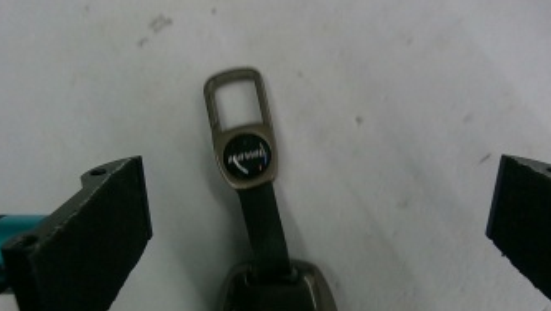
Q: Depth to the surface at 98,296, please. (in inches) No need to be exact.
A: 3 in
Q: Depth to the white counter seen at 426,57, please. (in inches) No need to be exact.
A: 5 in
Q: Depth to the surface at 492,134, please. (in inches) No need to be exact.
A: 5 in
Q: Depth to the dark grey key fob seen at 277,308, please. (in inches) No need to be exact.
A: 4 in
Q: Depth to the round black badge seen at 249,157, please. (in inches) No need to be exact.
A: 5 in
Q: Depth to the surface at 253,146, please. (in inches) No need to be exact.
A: 5 in
